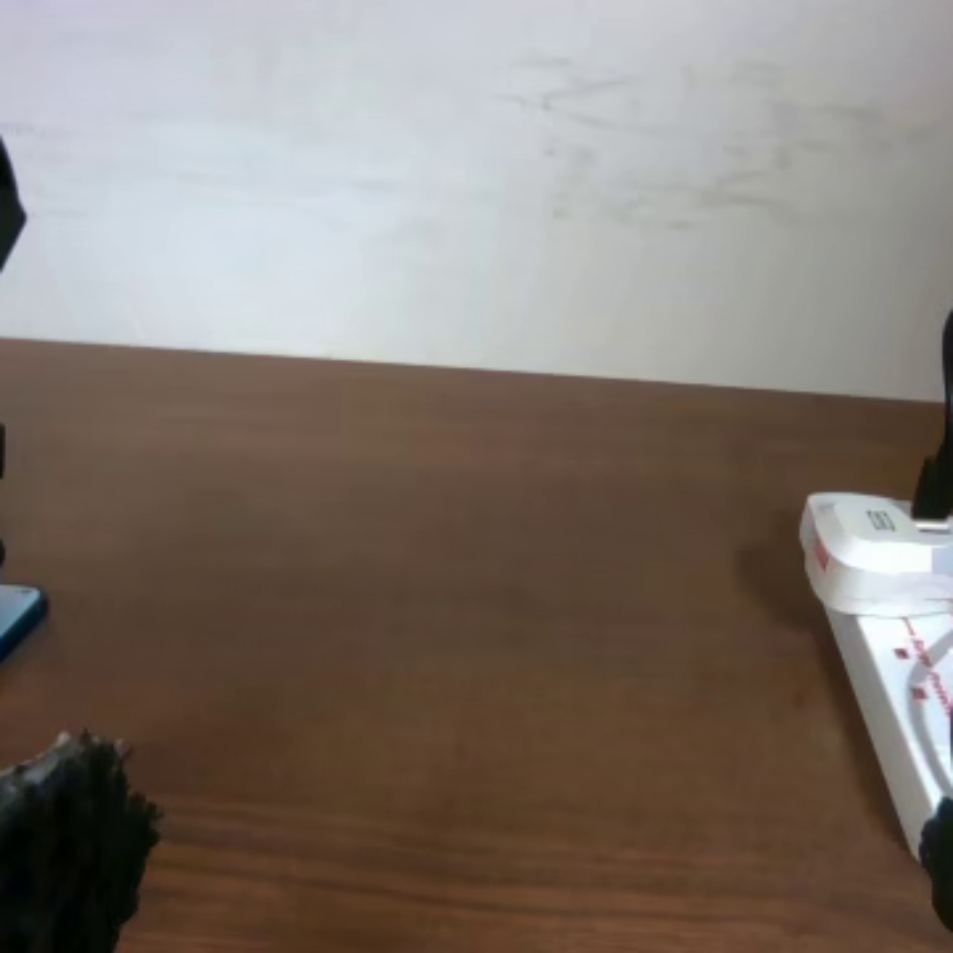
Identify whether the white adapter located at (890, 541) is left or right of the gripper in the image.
right
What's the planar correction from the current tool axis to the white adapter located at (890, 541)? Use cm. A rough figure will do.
14 to the right; 10 down
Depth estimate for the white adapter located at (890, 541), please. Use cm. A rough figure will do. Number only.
35
